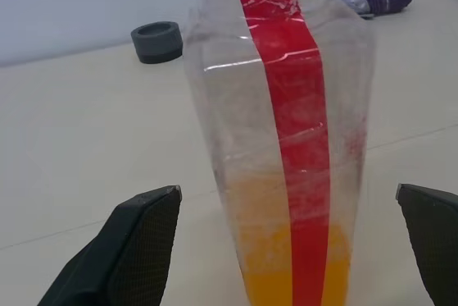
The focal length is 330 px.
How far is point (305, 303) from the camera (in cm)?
12.8
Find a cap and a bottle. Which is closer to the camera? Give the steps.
Cap: pixel (157, 41), depth ≈ 39.7 cm
Bottle: pixel (283, 146), depth ≈ 9.2 cm
Compare the depths: 9.2 < 39.7
Closer: bottle
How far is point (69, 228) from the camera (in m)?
0.209
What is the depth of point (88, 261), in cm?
6.1
